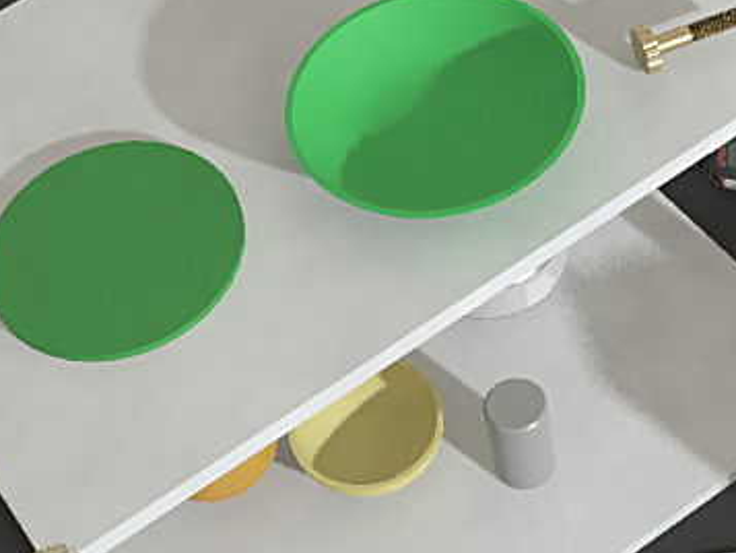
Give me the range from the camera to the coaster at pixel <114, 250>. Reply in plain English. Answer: Measured from the camera, the coaster at pixel <114, 250> is 72.4 cm away.
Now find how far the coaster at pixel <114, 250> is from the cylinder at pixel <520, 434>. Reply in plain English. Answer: distance from the cylinder at pixel <520, 434> to the coaster at pixel <114, 250> is roughly 26.6 cm
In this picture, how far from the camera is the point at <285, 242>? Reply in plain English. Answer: The point at <285, 242> appears at a camera distance of 71.9 cm.
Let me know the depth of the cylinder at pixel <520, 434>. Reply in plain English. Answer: The cylinder at pixel <520, 434> appears at a camera distance of 90.7 cm.
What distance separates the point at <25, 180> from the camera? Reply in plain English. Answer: Measured from the camera, the point at <25, 180> is 75.8 cm away.
